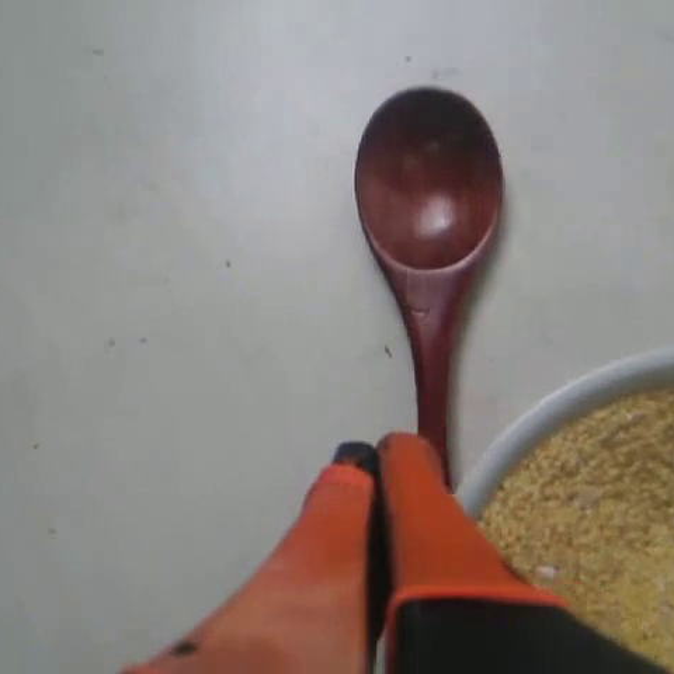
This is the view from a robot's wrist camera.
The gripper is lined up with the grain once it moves 71 mm right and 31 mm down.
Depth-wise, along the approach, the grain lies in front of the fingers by 39 mm.
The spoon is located 106 mm from the end effector's fingertips.
